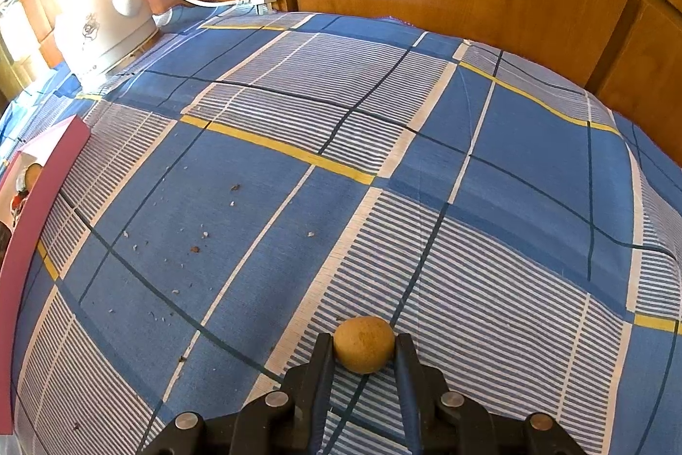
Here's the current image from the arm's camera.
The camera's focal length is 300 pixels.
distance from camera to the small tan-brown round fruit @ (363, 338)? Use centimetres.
11.0
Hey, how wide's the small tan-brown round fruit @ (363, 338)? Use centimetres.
2.3
